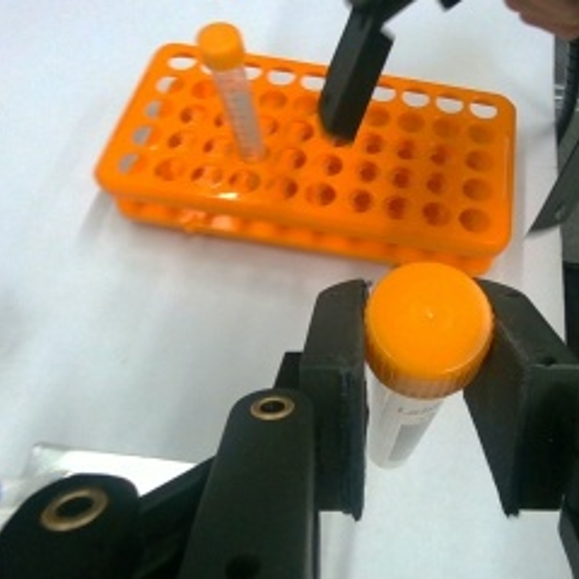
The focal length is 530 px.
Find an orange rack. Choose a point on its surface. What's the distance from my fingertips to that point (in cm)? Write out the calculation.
Where the fingertips would meet: pixel (413, 324), depth ≈ 11.4 cm
Orange rack: pixel (396, 199), depth ≈ 30.5 cm
Ahead = object depth - fingertip depth = 30.5 - 11.4 = 19.1 cm
Right of the fingertips ≈ 0.6 cm
Down from the fingertips ≈ -6.0 cm
Distance = √(ahead² + right² + down²) = √(19.1² + 0.6² + (-6.0)²) = 20.0 cm
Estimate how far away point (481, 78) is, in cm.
41.8
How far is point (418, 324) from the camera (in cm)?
8.8
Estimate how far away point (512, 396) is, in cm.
7.8
